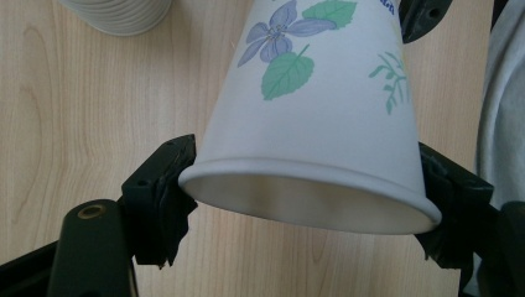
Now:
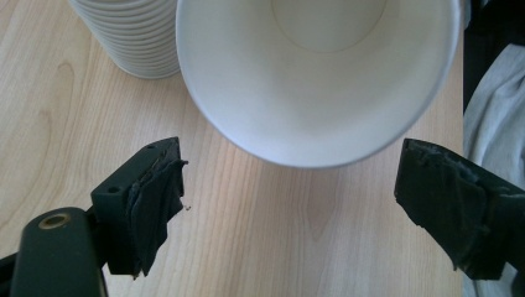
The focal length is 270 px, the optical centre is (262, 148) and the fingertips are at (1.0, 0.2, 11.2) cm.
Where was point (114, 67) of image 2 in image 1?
[86, 26]
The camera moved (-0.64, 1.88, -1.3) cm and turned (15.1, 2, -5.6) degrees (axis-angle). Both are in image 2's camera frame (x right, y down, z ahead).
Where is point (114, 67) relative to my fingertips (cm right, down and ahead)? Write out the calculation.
Match in image 1: (86, 26)
Lens distortion: small
Corrected for the turn = (86, 26) rotated by (-15.1, -2, 5.6) degrees = (97, 87)
Shift in y = 87 - 67 = 20 px
Pixels from centre = 87 - 148 = -61 px
Depth = (focal length · move down - pixels from centre · move ahead) / shift = (270 · 1.88 - (-61) · (-1.3)) / 20 = (507.6 - 79.3) / 20 = 428.3 / 20 = 21.4 cm
Right of the camera = (x - centre x) · depth / focal length = (114 - 262) · 21.4 / 270 = -11.7 cm
Down from the camera = (y - centre y) · depth / focal length = (67 - 148) · 21.4 / 270 = -6.4 cm
From the fingertips = (right, down, depth) - fingertips = (-11.7, -6.4, 21.4) - (1.0, 0.2, 11.2) = (-12.7, -6.6, 10.2) cm
Between the fingers? no
